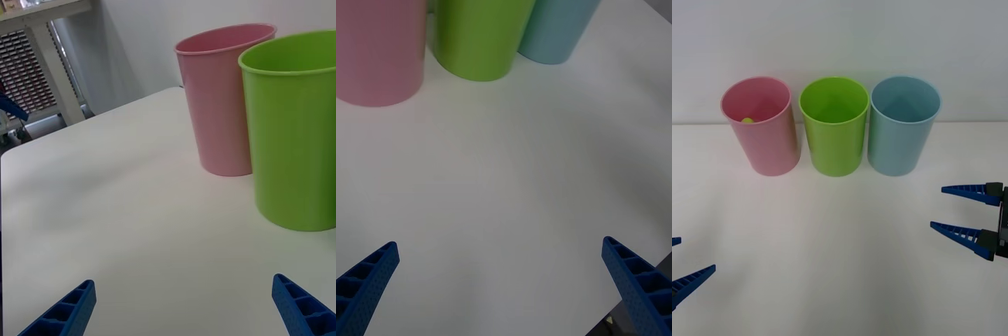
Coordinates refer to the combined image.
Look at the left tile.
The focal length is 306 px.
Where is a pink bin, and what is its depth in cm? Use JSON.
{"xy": [224, 98], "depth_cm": 46.2}
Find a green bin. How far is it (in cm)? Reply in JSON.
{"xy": [305, 129], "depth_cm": 33.2}
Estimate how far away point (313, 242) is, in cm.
40.8
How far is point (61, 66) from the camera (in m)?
1.522
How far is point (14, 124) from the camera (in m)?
3.262
